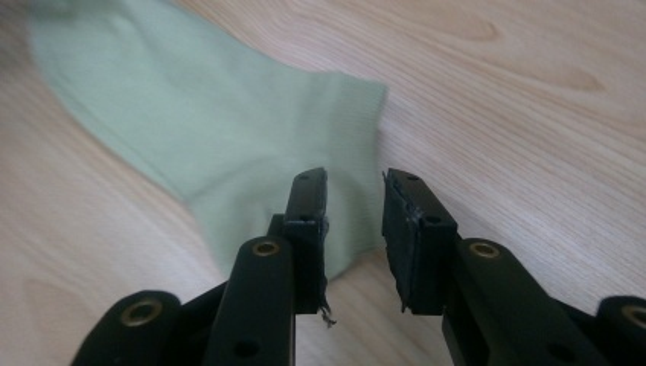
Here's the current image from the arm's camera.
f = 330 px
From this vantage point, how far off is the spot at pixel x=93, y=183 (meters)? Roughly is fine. ~0.16m
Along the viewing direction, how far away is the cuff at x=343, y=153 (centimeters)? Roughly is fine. ~14cm
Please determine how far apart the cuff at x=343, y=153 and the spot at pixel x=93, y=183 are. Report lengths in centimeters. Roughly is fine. ~12cm
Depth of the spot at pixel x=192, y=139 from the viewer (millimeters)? ~158mm
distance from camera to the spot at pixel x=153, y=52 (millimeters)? ~170mm
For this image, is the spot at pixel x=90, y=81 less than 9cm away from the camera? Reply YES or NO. NO
